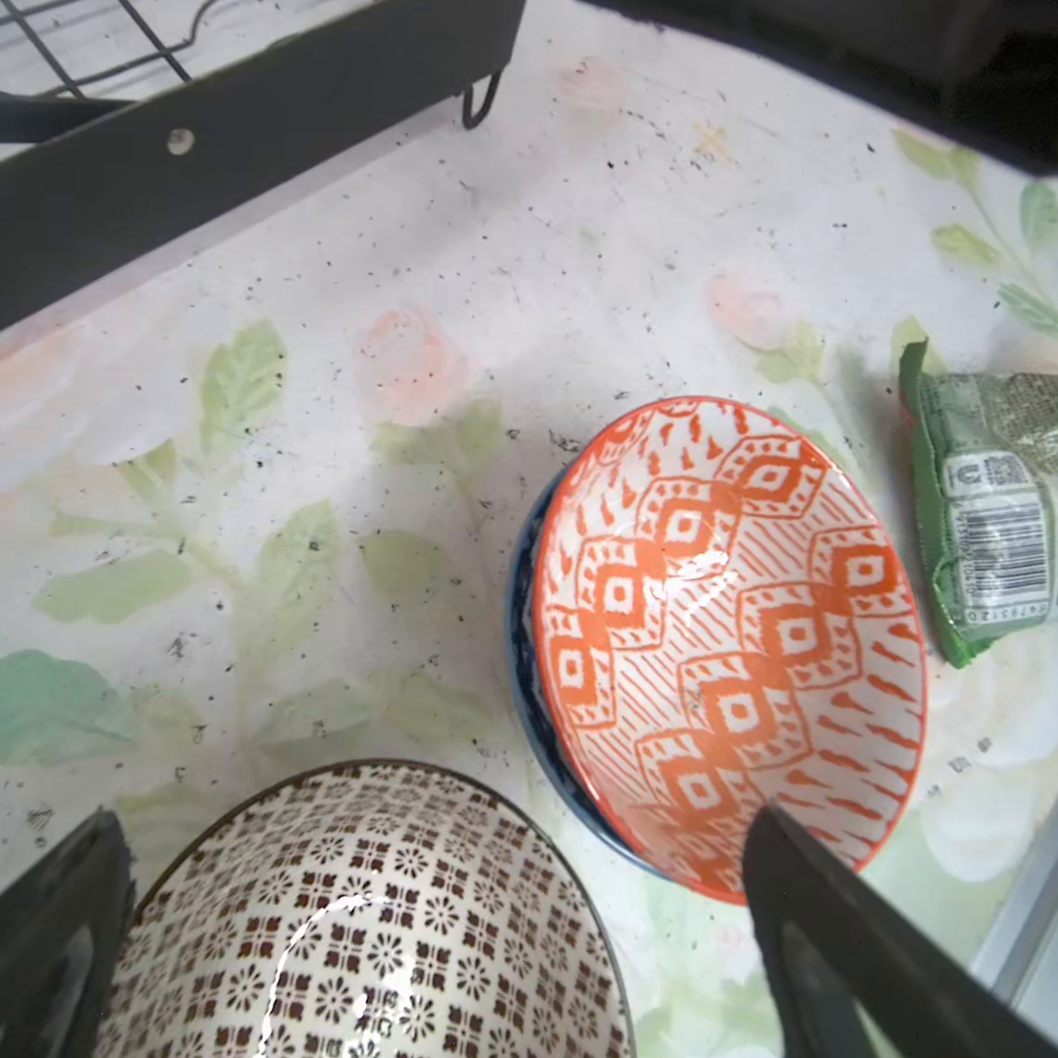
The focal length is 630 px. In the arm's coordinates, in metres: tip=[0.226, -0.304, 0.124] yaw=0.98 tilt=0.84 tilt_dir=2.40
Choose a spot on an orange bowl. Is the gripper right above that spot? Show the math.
Orange bowl: at (728, 651)
Where the gripper would land: (392, 814)
Offset right in the picture: about 0.112 m
Offset up in the picture: about 0.040 m
Picture right, in the arm's axes = (cos(yaw), sin(yaw)) = (cos(0.98), sin(0.98)) = (0.557, 0.830)
Picture up, in the arm's axes = (-sin(yaw), cos(yaw)) = (-0.830, 0.557)
Move = offset right * picture right + offset up * picture up = 0.112 * (0.557, 0.830) + 0.040 * (-0.830, 0.557) = (0.029, 0.115) m
New position = tip + move = (0.226, -0.304) + (0.029, 0.115) = (0.255, -0.189) m
Length of the move = sqrt(0.029^2 + 0.115^2) = 0.119 m
Lined up (within 0.02 m)? 0.119 >= 0.02, so no
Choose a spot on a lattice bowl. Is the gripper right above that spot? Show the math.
Lattice bowl: at (360, 930)
Where the gripper would land: (392, 814)
Offset right in the picture: about -0.005 m
Offset up in the picture: about -0.026 m
Picture right, in the arm's axes = (cos(yaw), sin(yaw)) = (cos(0.98), sin(0.98)) = (0.557, 0.830)
Picture up, in the arm's axes = (-sin(yaw), cos(yaw)) = (-0.830, 0.557)
Move = offset right * picture right + offset up * picture up = -0.005 * (0.557, 0.830) + (-0.026) * (-0.830, 0.557) = (0.019, -0.019) m
New position = tip + move = (0.226, -0.304) + (0.019, -0.019) = (0.245, -0.323) m
Length of the move = sqrt(0.019^2 + (-0.019)^2) = 0.027 m
Lined up (within 0.02 m)? 0.027 >= 0.02, so no
